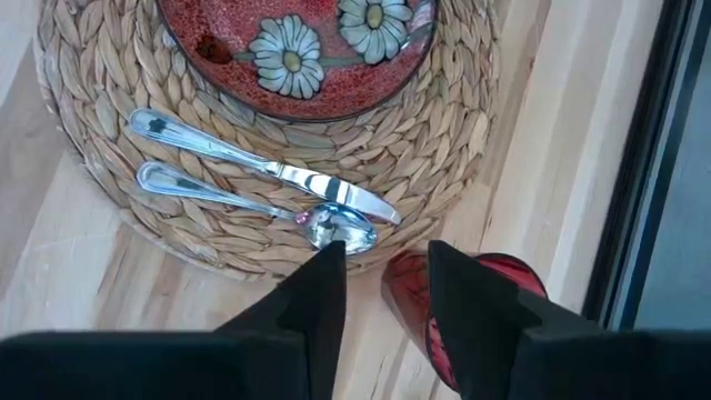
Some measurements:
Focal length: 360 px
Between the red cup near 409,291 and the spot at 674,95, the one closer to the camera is the red cup near 409,291.
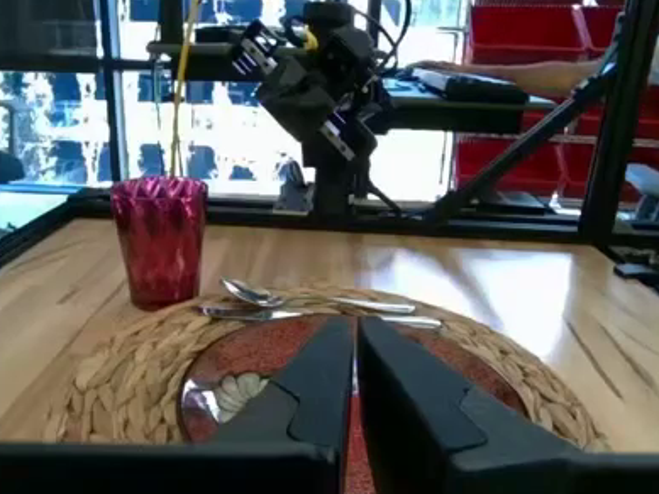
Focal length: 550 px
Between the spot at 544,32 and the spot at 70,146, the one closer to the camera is the spot at 544,32.
